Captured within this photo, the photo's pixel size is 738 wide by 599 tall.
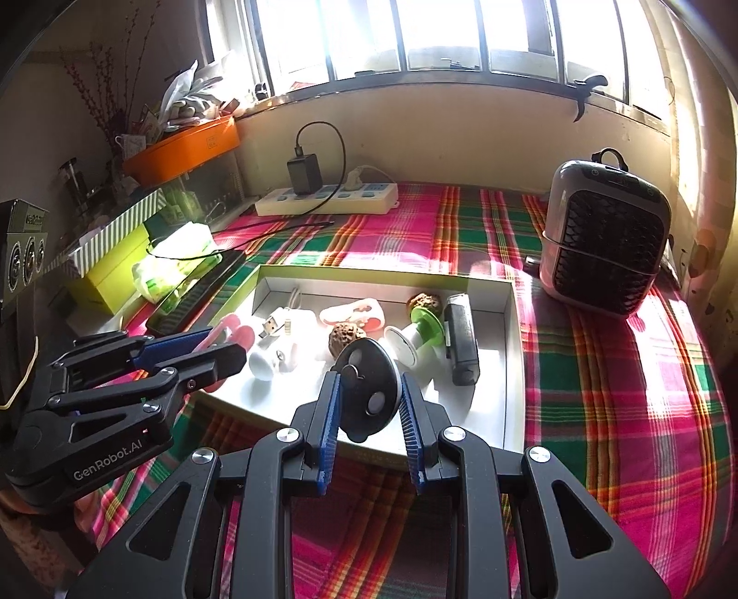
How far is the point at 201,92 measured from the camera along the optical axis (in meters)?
0.346

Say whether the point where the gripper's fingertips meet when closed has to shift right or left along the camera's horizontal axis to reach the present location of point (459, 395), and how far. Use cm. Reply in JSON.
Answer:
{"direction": "right", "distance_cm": 6.2}

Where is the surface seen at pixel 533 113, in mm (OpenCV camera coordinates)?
(276, -324, 324)

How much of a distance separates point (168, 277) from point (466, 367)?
384mm

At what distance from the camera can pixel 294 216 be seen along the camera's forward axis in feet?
1.483

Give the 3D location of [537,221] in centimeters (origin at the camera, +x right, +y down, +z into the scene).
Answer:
(25.0, -12.9, 34.9)

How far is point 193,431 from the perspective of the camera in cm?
18.2

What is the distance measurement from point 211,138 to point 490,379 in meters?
0.583

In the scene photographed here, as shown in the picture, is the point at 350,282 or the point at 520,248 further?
the point at 520,248

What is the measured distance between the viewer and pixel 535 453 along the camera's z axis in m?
0.063

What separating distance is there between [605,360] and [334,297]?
0.839 ft

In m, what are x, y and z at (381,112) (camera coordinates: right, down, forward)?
(0.027, -0.351, 0.418)

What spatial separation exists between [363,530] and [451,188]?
0.494m

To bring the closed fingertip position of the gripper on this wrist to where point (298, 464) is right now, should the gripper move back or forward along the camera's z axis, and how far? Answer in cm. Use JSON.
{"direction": "back", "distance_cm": 5.9}

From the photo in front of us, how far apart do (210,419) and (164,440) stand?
12.5 centimetres

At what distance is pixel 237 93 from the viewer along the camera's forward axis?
1.356ft

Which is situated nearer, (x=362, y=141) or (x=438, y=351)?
(x=438, y=351)

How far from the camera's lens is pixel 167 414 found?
83 mm

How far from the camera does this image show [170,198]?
445mm

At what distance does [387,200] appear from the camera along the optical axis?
398 millimetres

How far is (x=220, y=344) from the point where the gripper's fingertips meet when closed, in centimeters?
8.0

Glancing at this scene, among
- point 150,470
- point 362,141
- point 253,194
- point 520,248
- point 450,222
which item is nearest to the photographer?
point 150,470

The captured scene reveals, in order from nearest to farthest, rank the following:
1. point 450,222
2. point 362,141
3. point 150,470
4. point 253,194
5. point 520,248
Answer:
point 150,470 < point 520,248 < point 450,222 < point 362,141 < point 253,194

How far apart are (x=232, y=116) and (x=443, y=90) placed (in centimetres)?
42.0

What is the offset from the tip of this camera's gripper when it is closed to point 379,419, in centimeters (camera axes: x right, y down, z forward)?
(0.4, 0.8, -2.2)

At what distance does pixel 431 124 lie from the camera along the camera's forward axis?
40.7cm

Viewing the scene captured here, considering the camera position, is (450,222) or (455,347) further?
(450,222)
